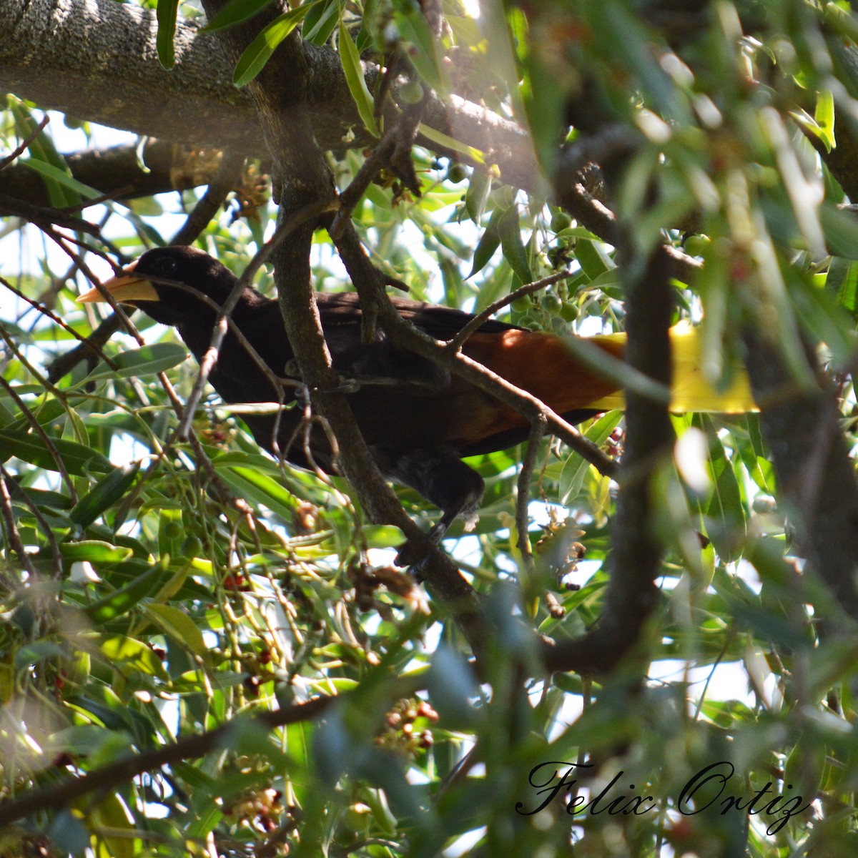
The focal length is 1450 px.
Q: How far away does the black bird sit from the point where this was shot?
A: 83.6 cm
Q: closest to cam between the spot at x=658, y=321 and the spot at x=178, y=256?
A: The spot at x=658, y=321
Q: Say whether the spot at x=375, y=292 is located less than 170 cm from the camera that shot this. Reply YES or NO.
A: YES
Q: camera to the spot at x=548, y=27 distance pls
A: 44.3 cm
Q: How distant is the spot at x=178, y=256 from the black bird @ x=393, y=380?
A: 18.2 cm
